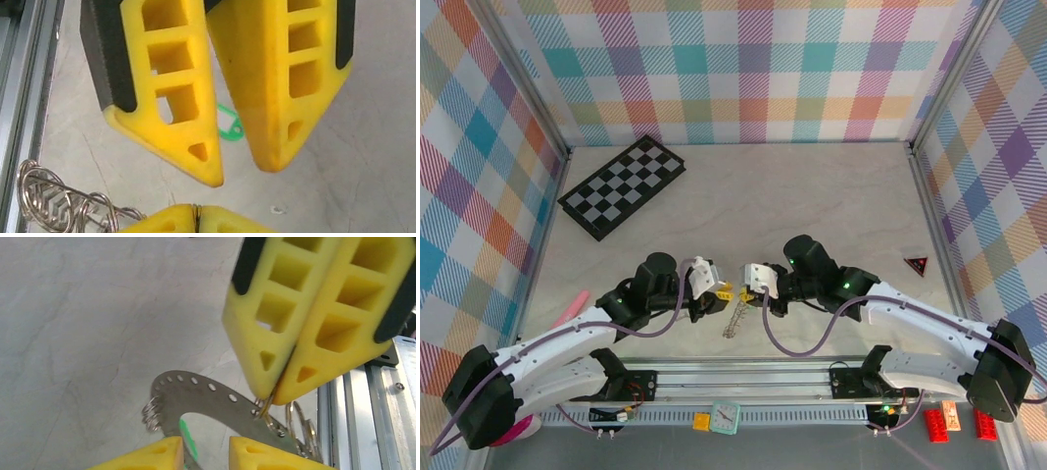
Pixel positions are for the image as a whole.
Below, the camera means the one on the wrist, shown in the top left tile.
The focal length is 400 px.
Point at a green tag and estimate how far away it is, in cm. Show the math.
Position in the image: (229, 127)
Edge pixels: (230, 108), (230, 141)
Size in pixels = 141 - 108 = 33 px
Physical size ≈ 2.5 cm
Depth = focal length * physical size / size in pixels = 400 * 2.5 / 33 = 30.3 cm
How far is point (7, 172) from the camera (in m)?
0.27
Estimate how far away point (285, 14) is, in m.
0.10
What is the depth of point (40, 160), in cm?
27.2
